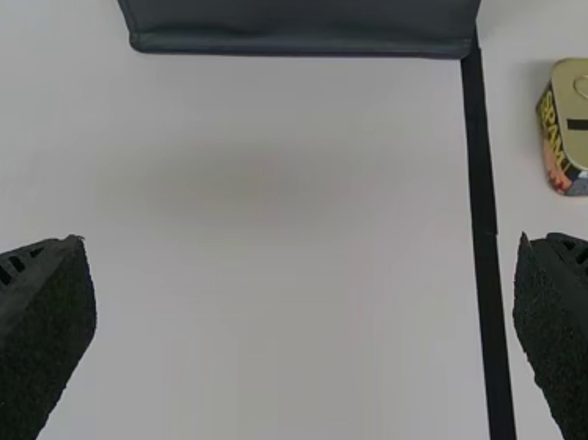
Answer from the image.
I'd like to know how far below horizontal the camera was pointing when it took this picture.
65°.
